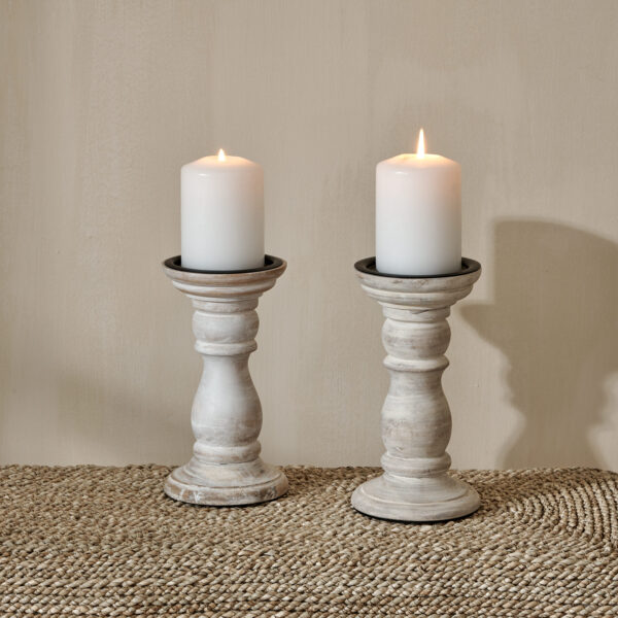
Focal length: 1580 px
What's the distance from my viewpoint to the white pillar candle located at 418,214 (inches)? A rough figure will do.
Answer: 50 inches
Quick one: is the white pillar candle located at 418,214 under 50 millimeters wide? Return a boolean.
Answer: False
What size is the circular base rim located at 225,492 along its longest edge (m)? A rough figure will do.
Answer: 0.10 meters
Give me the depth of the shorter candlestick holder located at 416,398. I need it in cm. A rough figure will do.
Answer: 131 centimeters
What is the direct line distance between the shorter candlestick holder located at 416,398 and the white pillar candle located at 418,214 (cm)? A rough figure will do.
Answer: 15 centimeters
